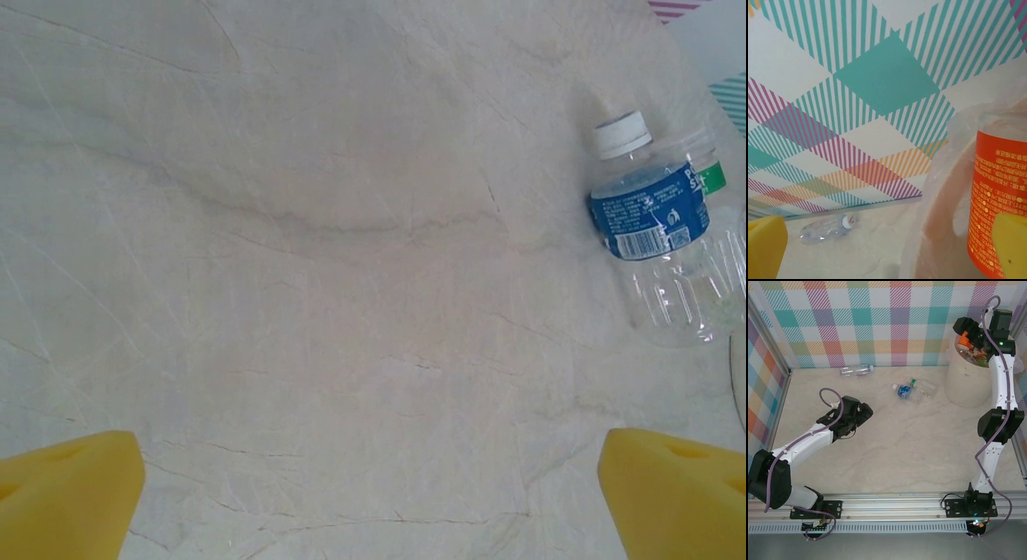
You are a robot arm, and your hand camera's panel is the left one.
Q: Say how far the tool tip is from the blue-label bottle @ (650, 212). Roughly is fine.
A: Approximately 27 centimeters.
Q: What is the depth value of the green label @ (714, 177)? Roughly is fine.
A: Approximately 33 centimeters.
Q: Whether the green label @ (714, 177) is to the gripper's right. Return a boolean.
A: True
